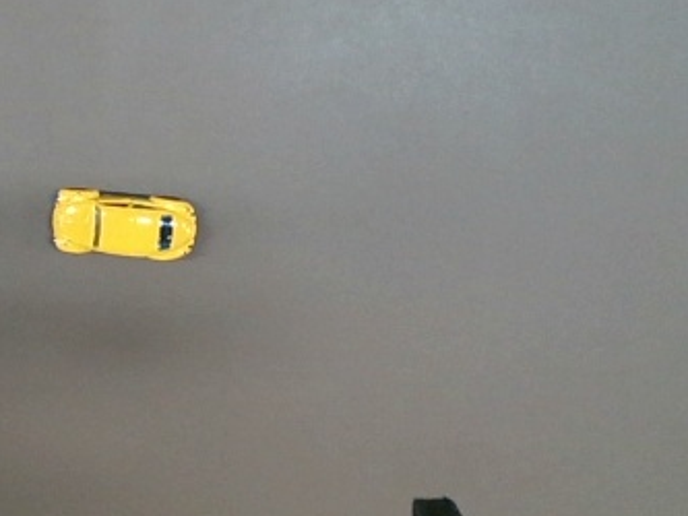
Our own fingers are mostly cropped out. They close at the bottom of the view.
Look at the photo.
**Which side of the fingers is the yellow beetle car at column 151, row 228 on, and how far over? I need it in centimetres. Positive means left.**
+4.3

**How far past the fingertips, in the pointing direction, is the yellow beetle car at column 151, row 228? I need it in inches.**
16.2

